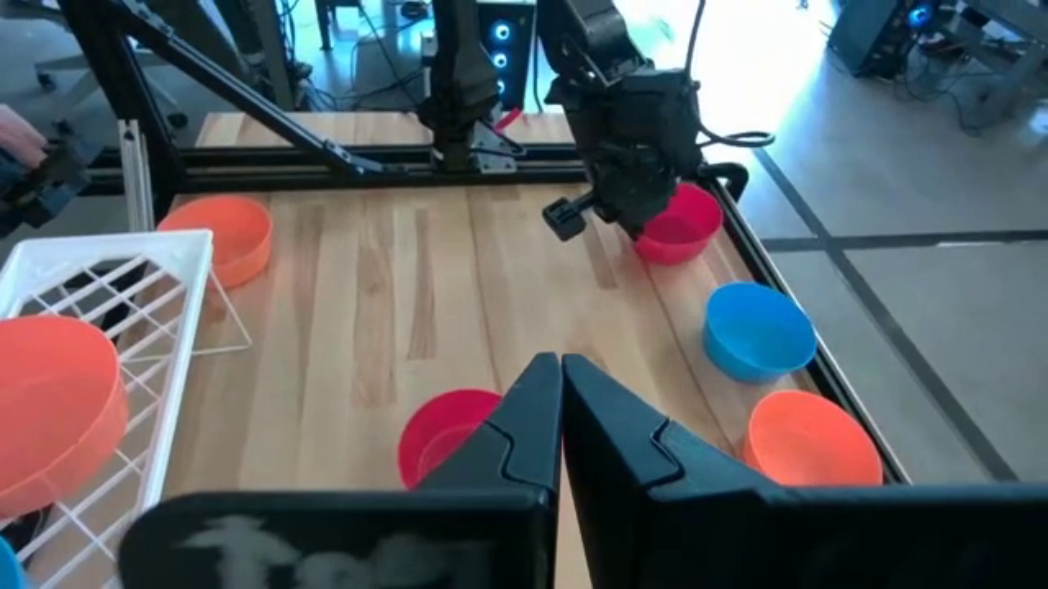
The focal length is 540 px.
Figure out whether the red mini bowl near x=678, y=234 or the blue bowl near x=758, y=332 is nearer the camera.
blue bowl

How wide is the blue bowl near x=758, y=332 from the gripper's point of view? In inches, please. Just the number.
4.7

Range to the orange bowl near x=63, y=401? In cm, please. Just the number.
31.5

